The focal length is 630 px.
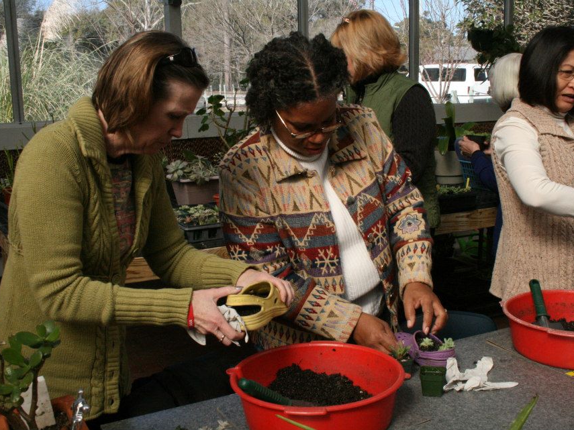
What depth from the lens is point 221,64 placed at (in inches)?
176

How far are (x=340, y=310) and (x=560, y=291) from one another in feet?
2.07

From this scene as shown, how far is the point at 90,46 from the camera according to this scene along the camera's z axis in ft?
13.2

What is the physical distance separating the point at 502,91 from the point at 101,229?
2.10 meters

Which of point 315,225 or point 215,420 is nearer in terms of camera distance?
point 215,420

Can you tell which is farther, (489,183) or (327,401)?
(489,183)

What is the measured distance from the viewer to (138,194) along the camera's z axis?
1496 millimetres

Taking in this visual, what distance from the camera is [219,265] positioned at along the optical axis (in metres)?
1.59

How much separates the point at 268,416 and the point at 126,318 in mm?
355

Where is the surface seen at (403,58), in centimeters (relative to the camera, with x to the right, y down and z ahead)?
(49, -66, 265)

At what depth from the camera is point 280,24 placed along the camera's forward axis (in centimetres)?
466

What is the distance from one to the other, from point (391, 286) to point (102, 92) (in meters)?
0.94

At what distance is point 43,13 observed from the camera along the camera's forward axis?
3873 millimetres

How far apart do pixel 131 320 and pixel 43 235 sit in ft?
0.80

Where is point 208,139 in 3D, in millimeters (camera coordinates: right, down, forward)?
(-551, -527, 4390)

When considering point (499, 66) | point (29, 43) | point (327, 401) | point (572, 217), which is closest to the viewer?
point (327, 401)

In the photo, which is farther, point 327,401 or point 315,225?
point 315,225

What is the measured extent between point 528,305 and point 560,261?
532 millimetres

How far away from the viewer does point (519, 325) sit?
1562 millimetres

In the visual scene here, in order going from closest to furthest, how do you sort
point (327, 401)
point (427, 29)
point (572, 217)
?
point (327, 401) → point (572, 217) → point (427, 29)

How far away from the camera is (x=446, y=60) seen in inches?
218

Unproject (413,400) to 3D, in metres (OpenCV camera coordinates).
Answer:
(0.28, 0.41, 1.38)

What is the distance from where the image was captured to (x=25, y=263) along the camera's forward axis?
1.26 meters
